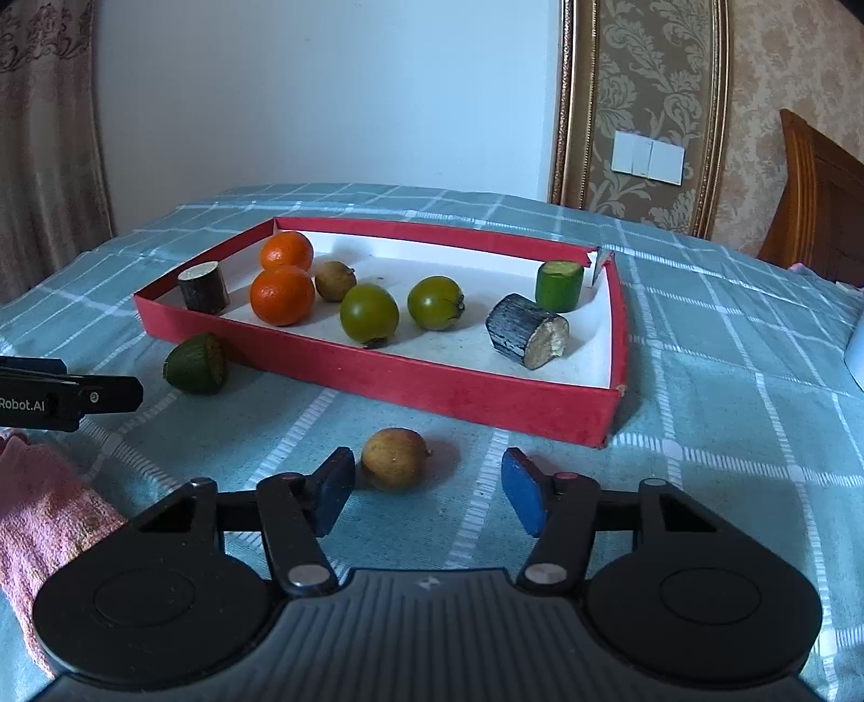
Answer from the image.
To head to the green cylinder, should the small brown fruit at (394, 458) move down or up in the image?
up

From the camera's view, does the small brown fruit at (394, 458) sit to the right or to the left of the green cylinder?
left

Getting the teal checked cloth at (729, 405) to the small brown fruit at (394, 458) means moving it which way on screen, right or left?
left

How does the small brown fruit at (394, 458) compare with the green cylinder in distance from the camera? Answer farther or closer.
closer

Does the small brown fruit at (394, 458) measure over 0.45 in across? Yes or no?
yes

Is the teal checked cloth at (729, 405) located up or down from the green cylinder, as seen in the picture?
down

